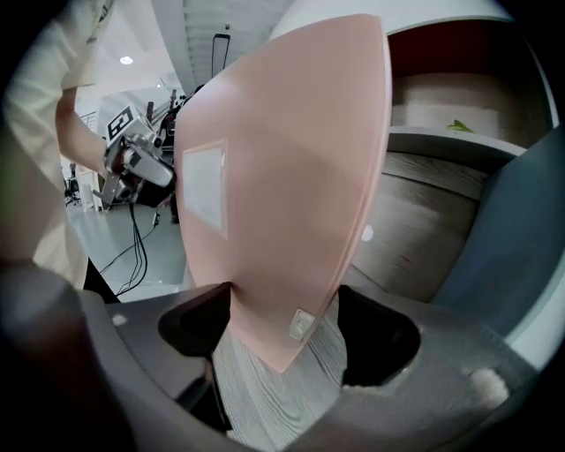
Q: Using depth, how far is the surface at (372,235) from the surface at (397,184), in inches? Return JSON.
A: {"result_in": 5.7}
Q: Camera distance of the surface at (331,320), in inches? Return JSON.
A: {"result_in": 8.3}
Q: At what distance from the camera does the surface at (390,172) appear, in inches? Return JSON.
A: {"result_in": 9.9}
